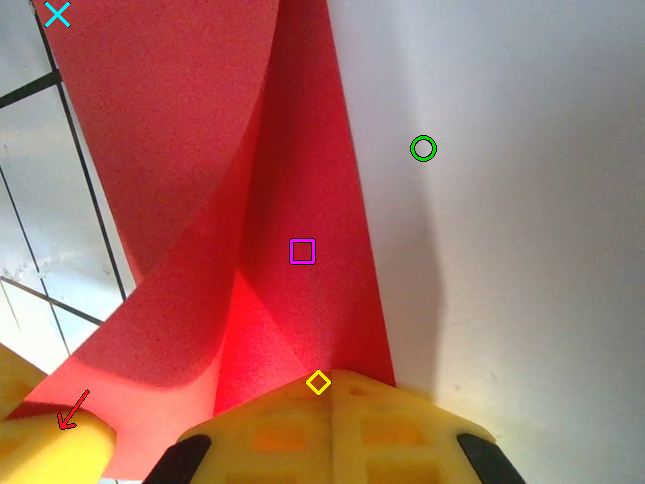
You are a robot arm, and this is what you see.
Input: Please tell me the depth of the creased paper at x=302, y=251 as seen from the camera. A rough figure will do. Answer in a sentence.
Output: From the lens, the creased paper at x=302, y=251 is about 3 inches away.
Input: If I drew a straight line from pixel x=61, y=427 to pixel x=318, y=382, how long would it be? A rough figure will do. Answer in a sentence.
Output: The real-world distance between pixel x=61, y=427 and pixel x=318, y=382 is approximately 2 inches.
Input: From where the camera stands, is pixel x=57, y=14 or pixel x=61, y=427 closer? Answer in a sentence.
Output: Measured from the camera, the closer of pixel x=57, y=14 and pixel x=61, y=427 is pixel x=61, y=427.
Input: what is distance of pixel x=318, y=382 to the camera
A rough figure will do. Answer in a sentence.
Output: In this image, the depth of pixel x=318, y=382 is roughly 3 inches.
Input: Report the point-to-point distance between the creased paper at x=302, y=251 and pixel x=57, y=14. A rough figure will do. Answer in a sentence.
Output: The creased paper at x=302, y=251 and pixel x=57, y=14 sit about 4 inches from each other.
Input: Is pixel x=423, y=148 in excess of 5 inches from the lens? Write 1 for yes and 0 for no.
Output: 0
